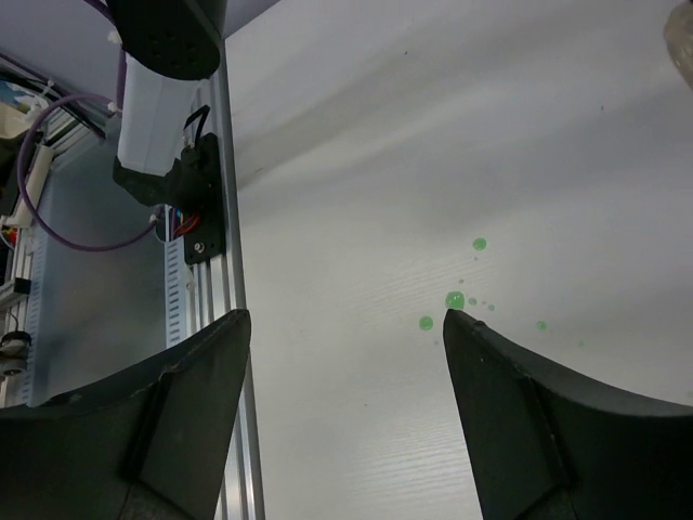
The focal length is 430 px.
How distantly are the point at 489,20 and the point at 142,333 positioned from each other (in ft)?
1.975

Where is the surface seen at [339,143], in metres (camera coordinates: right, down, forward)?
(-0.014, -0.148, 0.520)

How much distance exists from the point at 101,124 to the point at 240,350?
87.1cm

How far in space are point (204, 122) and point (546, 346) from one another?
0.566 metres

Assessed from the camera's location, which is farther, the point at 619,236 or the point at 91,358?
the point at 91,358

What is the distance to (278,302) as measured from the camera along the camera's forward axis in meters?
0.502

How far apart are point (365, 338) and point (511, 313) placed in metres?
0.145

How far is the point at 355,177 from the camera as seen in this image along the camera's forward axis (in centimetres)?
49.5

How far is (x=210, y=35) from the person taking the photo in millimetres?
277

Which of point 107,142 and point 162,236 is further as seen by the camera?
point 107,142

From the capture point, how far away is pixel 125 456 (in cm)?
6.9

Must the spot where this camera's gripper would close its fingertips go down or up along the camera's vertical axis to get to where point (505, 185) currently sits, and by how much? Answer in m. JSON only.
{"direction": "up", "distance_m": 0.095}

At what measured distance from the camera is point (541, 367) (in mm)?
92

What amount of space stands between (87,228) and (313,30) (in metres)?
0.524

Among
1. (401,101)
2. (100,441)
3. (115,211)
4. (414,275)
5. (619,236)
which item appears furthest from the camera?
(115,211)

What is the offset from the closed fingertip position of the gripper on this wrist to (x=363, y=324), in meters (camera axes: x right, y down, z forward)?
(0.015, 0.043, 0.293)

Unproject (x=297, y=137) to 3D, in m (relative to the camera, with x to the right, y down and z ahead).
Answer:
(-0.071, -0.168, 0.557)

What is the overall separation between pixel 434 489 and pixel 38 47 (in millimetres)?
858

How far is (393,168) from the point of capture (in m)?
0.472

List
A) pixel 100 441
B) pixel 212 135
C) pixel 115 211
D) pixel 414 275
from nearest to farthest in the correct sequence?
pixel 100 441, pixel 414 275, pixel 212 135, pixel 115 211

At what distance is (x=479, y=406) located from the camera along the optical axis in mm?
110

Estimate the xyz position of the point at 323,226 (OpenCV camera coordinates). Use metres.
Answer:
(-0.032, -0.044, 0.499)

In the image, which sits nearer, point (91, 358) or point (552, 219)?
point (552, 219)

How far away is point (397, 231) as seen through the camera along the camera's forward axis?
450mm

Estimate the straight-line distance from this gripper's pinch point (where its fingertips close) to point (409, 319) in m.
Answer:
0.278

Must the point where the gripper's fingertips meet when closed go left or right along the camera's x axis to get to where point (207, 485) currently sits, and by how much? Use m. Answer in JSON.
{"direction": "left", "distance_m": 0.034}

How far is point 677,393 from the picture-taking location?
1.002 ft
